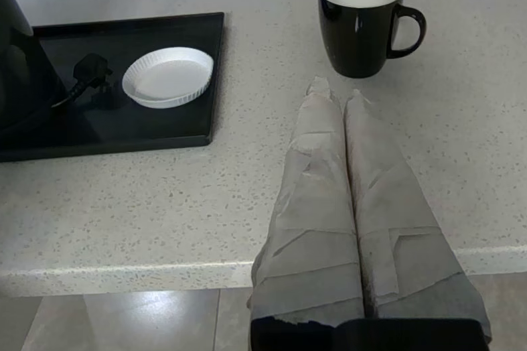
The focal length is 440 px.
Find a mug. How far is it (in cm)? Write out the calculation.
Pixel: (366, 21)
Edge pixels: (321, 33), (409, 7)
Span in pixels = √((409 − 321)² + (33 − 7)²) = 92 px
Physical span ≈ 9.3 cm
Depth = focal length × physical span ÷ span in pixels = 440 × 9.3 ÷ 92 = 44.5 cm
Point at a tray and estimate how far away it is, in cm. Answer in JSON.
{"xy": [142, 130], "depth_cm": 43.4}
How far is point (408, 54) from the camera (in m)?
0.483
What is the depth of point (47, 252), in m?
0.347
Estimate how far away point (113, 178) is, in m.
0.393
